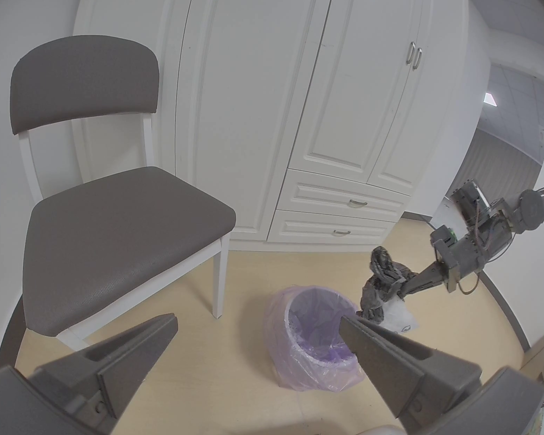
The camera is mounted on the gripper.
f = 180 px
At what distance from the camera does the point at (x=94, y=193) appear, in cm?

Looks like 29.2 cm.

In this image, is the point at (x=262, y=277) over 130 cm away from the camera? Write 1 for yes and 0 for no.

0

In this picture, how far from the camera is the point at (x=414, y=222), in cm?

Its depth is about 190.5 cm.

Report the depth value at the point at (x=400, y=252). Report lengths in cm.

125.1 cm, roughly.

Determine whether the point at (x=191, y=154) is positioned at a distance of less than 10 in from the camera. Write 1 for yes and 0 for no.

0

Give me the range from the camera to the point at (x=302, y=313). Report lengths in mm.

It's roughly 438 mm from the lens.

